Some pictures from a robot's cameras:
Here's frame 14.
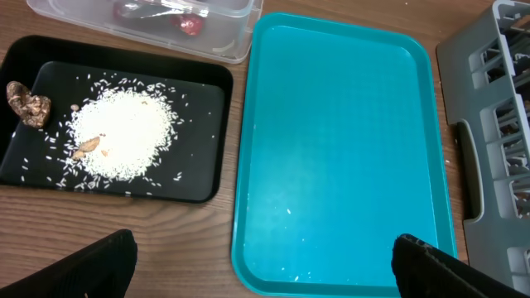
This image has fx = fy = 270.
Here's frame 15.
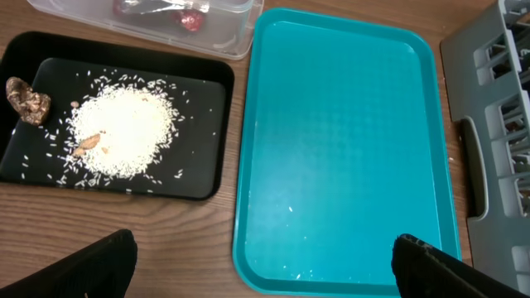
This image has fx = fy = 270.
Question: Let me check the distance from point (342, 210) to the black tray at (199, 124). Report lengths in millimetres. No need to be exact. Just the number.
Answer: 225

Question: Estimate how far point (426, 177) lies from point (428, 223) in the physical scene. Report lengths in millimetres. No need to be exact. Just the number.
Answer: 66

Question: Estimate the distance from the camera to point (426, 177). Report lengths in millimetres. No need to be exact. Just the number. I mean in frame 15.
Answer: 396

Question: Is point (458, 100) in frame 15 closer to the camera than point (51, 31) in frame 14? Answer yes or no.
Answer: no

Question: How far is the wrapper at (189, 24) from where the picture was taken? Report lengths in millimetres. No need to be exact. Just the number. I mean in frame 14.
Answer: 372

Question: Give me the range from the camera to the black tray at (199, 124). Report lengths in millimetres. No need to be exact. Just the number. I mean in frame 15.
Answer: 363

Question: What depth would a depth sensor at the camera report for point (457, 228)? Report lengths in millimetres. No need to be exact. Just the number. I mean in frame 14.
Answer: 389

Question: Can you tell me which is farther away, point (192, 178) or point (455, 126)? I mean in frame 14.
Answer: point (455, 126)

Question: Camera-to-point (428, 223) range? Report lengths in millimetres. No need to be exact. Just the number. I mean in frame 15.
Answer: 375

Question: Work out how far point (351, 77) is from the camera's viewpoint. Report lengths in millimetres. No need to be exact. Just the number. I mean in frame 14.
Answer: 432

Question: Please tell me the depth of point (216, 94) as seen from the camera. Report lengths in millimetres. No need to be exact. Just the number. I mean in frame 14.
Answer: 385

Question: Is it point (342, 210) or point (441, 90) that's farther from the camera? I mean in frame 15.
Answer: point (441, 90)

